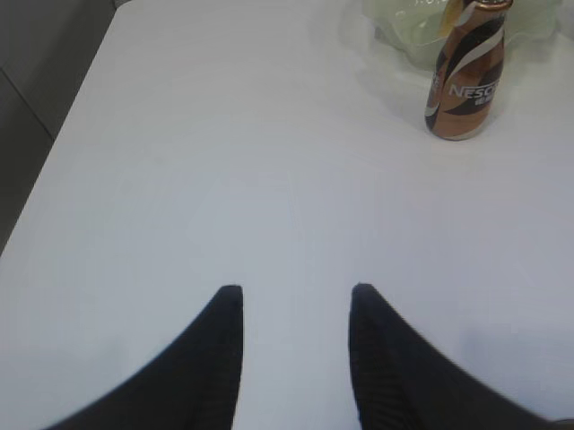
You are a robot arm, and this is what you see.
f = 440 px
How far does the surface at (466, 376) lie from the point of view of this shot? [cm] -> Around 7.6 cm.
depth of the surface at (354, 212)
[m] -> Approximately 0.409 m.
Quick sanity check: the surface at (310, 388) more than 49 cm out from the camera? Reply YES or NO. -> NO
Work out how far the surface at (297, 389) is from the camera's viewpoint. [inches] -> About 12.6 in from the camera.
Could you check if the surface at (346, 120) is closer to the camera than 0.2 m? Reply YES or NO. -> NO
